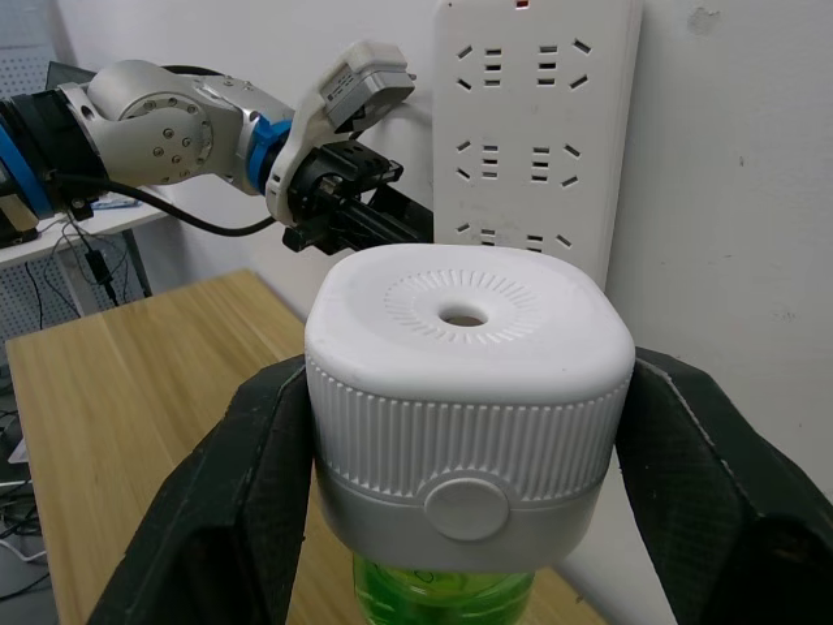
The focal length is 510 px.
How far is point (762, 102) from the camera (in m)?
0.199
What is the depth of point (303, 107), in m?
0.268
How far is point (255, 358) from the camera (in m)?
0.555
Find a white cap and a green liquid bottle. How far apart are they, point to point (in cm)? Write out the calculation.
White cap: at (470, 367), depth ≈ 7.1 cm
Green liquid bottle: at (395, 598), depth ≈ 9.4 cm
Gap across the image ≈ 4.7 cm
Depth gap = 9.4 - 7.1 = 2.3 cm
Distance = √(gap across the image² + depth gap²) = √(4.7² + 2.3²) = 5.2 cm
